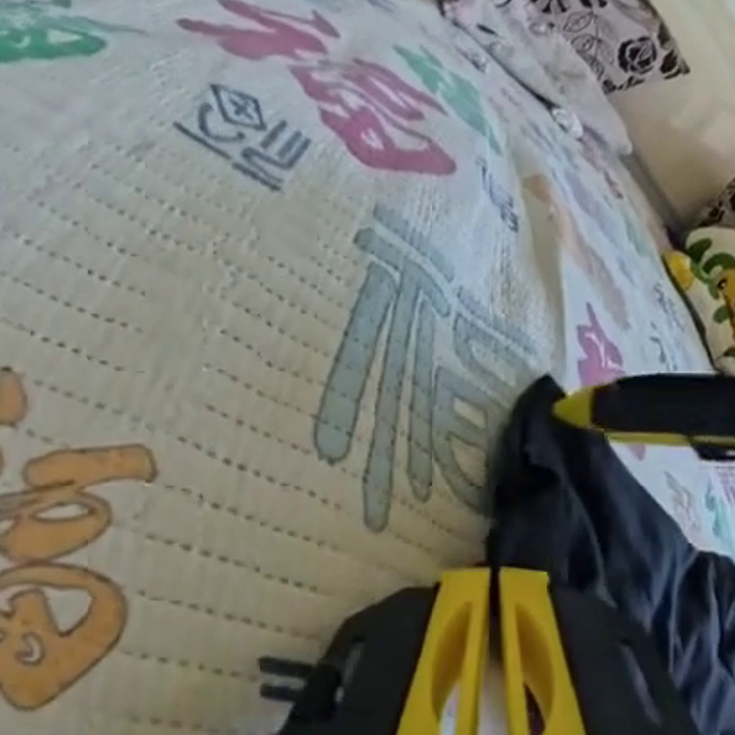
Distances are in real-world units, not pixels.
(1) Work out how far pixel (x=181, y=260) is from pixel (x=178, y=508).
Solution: 102 mm
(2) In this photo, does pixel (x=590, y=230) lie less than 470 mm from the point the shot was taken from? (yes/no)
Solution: no
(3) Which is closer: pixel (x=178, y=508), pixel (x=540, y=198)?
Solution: pixel (x=178, y=508)
